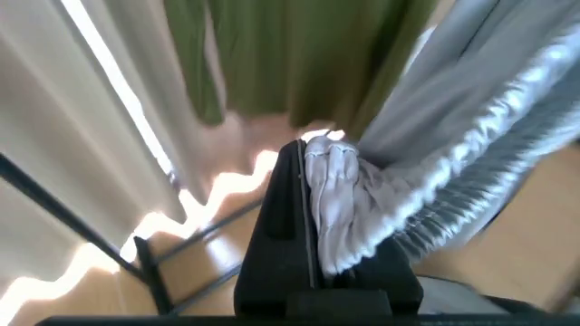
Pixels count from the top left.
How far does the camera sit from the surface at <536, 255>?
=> The surface at <536, 255> sits 90.0 cm from the camera.
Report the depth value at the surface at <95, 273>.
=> Along the camera's viewing axis, the surface at <95, 273> is 93.3 cm out.
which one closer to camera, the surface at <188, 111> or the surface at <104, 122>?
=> From the camera's viewpoint, the closer of the surface at <188, 111> and the surface at <104, 122> is the surface at <104, 122>.
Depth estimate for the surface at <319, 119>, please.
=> From the viewpoint of this photo, the surface at <319, 119> is 65.9 cm away.
